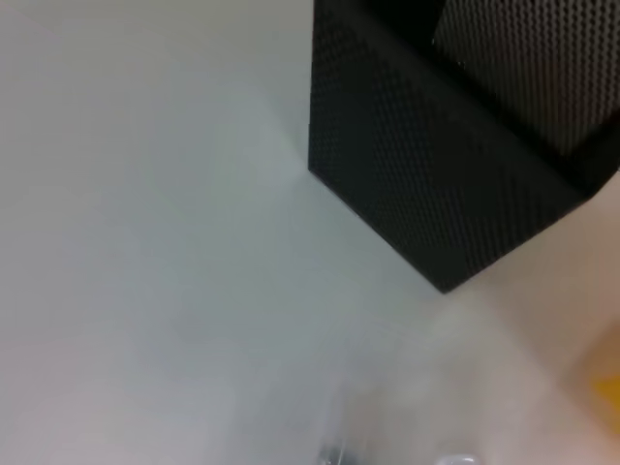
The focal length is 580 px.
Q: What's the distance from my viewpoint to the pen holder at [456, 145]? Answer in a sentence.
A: The range from the camera to the pen holder at [456, 145] is 5.1 inches.
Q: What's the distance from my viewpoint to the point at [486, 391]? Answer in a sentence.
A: The range from the camera to the point at [486, 391] is 8.2 inches.
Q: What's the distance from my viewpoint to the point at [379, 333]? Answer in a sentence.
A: The range from the camera to the point at [379, 333] is 8.4 inches.
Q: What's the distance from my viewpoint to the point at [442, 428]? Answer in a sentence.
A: The range from the camera to the point at [442, 428] is 8.1 inches.
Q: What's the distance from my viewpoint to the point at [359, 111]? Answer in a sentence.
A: The range from the camera to the point at [359, 111] is 6.1 inches.
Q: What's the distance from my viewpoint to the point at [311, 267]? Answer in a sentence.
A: The range from the camera to the point at [311, 267] is 8.6 inches.
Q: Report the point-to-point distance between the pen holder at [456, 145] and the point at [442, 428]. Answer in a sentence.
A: A string stretched from the pen holder at [456, 145] to the point at [442, 428] would measure 4.5 inches.
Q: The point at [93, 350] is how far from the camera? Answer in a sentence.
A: The camera sees the point at [93, 350] at a depth of 8.2 inches.
